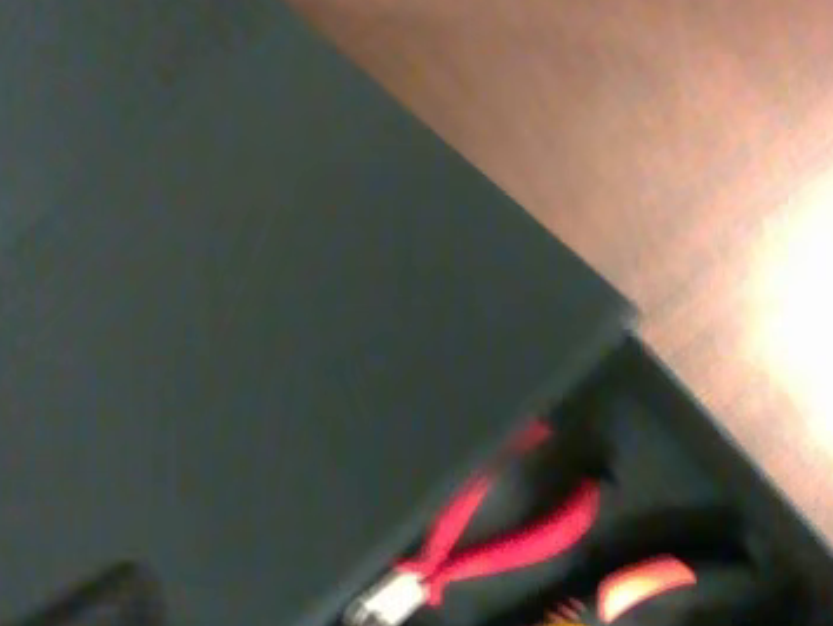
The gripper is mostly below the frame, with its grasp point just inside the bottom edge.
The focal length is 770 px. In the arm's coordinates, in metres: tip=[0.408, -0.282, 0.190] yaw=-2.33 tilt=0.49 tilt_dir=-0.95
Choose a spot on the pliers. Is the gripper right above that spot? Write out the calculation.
Pliers: at (410, 587)
Where the gripper would land: (442, 462)
Offset right in the picture ≈ -0.008 m
Offset up in the picture ≈ -0.056 m
Picture right, in the arm's axes = (cos(yaw), sin(yaw)) = (cos(-2.33), sin(-2.33)) = (-0.688, -0.725)
Picture up, in the arm's axes = (-sin(yaw), cos(yaw)) = (0.725, -0.688)
Move = offset right × picture right + offset up × picture up = -0.008 × (-0.688, -0.725) + (-0.056) × (0.725, -0.688) = (-0.035, 0.044) m
New position = tip + move = (0.408, -0.282) + (-0.035, 0.044) = (0.373, -0.238) m
Length of the move = √((-0.035)² + 0.044²) = 0.056 m
Lined up (within 0.02 m)? 0.056 ≥ 0.02, so no
